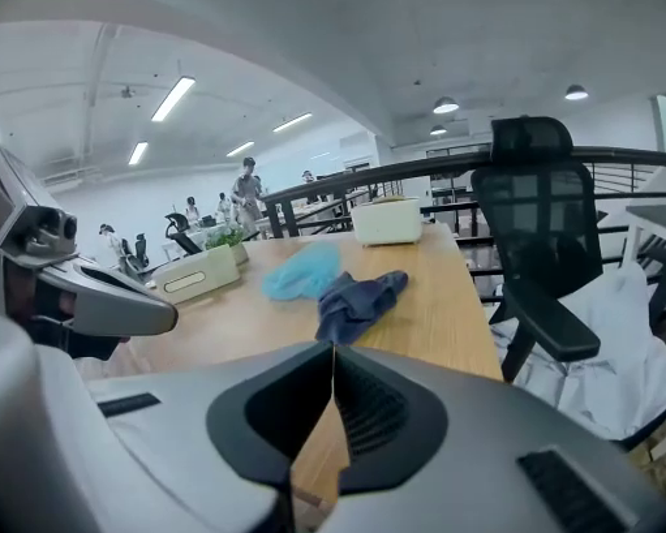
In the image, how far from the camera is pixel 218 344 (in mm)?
308

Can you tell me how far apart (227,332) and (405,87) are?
5.122m

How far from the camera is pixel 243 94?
2.789 m

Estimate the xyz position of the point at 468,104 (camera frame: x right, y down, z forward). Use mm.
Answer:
(3725, -4267, 3614)

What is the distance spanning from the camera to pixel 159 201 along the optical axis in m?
4.105

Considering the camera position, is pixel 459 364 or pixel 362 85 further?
pixel 362 85

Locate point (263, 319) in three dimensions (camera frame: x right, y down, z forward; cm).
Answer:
(-12.9, 10.2, 36.0)

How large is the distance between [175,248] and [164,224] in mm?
2224

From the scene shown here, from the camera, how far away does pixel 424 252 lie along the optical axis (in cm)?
48.0

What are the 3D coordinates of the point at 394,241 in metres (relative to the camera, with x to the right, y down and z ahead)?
(0.182, -0.071, 0.565)

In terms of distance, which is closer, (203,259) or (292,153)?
(203,259)

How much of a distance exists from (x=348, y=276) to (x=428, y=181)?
20.641 ft

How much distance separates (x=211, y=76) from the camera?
2011mm

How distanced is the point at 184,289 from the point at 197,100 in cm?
431.2

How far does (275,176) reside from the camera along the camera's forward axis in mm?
5483

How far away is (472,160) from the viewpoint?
61.4 cm

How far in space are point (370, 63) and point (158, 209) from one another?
5.990m

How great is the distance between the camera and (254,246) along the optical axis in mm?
997

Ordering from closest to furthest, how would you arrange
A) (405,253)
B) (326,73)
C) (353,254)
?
(405,253)
(353,254)
(326,73)

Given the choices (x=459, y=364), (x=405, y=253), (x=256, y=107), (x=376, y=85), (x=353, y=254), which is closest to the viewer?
(x=459, y=364)

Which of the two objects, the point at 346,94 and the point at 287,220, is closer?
the point at 287,220

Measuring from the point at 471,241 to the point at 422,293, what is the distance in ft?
2.228

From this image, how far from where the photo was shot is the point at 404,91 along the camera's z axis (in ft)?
10.588
